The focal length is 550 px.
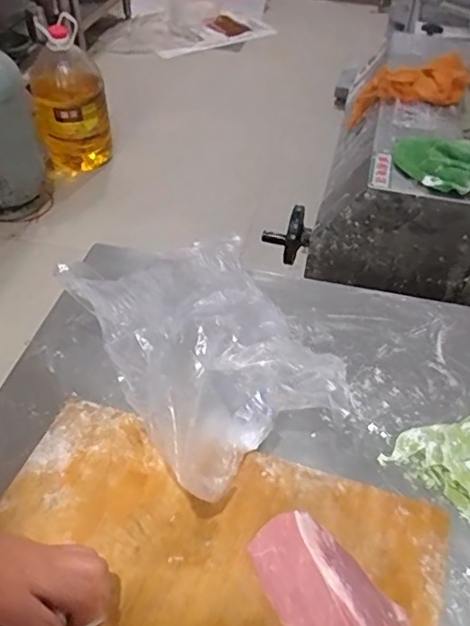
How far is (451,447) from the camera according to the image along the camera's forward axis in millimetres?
537

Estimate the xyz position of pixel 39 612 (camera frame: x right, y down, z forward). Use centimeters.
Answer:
(-12.7, 19.4, 35.0)

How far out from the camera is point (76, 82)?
2289mm

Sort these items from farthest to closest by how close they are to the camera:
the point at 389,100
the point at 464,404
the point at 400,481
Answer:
1. the point at 389,100
2. the point at 464,404
3. the point at 400,481

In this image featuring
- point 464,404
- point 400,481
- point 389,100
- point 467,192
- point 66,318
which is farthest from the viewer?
point 389,100

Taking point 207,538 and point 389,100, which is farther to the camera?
point 389,100

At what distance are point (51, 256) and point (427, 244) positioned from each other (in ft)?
5.55

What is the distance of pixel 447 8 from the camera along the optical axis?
1891 mm

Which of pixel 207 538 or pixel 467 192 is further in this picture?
pixel 467 192

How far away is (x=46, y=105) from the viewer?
2.33m

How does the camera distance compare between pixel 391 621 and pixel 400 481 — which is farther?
pixel 400 481

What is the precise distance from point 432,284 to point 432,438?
1.230ft

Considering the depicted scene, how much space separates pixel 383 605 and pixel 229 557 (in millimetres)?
124

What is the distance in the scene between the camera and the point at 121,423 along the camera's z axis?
1.744ft

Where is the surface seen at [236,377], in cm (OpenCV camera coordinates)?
(0.2, 6.0, 51.0)

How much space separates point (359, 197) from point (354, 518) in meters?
0.47

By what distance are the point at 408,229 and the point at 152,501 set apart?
0.55m

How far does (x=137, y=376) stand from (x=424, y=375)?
328 millimetres

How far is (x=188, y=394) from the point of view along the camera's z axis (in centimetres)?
44.1

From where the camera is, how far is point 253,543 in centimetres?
43.7

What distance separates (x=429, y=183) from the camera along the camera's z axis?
779 mm

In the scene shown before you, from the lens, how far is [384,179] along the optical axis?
798 millimetres

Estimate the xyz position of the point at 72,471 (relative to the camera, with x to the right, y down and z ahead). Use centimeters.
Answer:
(-14.7, 14.3, 49.5)
